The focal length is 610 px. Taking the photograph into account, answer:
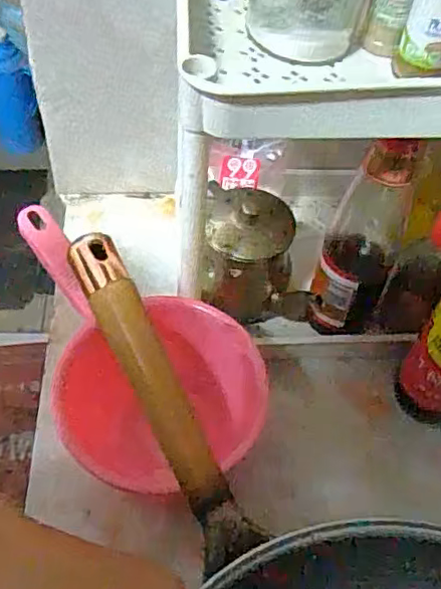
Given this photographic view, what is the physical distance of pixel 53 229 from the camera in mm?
528

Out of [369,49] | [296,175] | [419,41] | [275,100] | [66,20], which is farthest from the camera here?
[296,175]

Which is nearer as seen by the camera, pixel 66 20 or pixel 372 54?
pixel 372 54

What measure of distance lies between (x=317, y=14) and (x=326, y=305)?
25.4 centimetres

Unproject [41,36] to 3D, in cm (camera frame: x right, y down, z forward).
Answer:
(-16.4, -23.6, 54.4)

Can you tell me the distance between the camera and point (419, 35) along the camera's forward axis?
37.4cm

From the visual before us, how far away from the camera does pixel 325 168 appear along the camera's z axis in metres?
0.66

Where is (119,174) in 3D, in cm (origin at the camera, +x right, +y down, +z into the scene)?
(-11.3, -13.3, 66.6)

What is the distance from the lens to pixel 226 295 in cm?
57.3

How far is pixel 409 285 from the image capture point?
0.54 metres

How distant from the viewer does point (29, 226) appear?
52.1 cm

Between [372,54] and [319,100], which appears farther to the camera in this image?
[372,54]

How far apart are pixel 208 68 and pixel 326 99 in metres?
0.07

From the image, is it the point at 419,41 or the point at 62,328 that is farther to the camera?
the point at 62,328

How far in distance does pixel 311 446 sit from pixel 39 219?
31.3 centimetres

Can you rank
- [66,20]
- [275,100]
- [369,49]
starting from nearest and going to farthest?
[275,100] < [369,49] < [66,20]

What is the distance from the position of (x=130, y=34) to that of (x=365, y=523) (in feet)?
1.44

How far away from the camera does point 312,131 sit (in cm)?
35.5

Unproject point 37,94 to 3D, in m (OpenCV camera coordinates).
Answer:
(-0.180, -0.197, 0.588)

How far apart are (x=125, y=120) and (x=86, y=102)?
0.136 ft

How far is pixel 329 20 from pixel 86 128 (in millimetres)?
309

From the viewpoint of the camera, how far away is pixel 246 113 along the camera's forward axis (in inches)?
13.36

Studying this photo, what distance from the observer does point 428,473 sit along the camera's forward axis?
53.4cm
